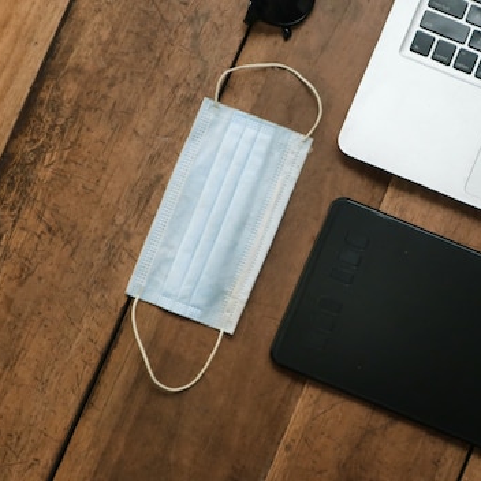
**Question:** Please tell me how long the blue surgical face mask is. I need it in cm. Digits only.
**Answer:** 28.3

**Question:** Can you tell how far the blue surgical face mask is from the camera in cm? Digits only.
**Answer:** 110.5

